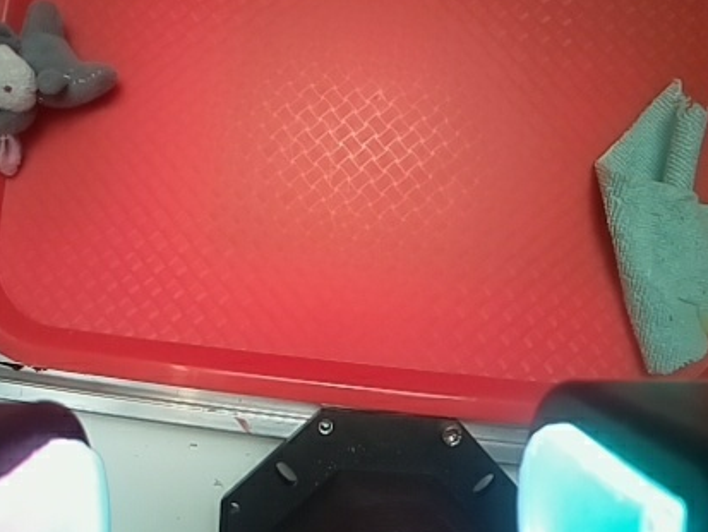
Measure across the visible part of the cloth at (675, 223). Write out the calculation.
Physical size ≈ 12.6 cm
Endpoints: (649, 106), (704, 354)
Apparent size = √((704 - 649)² + (354 - 106)²) = 254 px
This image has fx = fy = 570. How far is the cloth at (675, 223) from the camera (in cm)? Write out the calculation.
Depth = focal length × physical size / apparent size = 570 × 12.6 / 254 = 28.3 cm
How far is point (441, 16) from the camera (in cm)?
30.4
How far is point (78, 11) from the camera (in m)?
0.32
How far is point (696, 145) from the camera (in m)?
0.27
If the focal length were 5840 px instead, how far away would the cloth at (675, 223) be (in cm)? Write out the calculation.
Depth = focal length × physical size / apparent size = 5840 × 12.6 / 254 = 289.7 cm
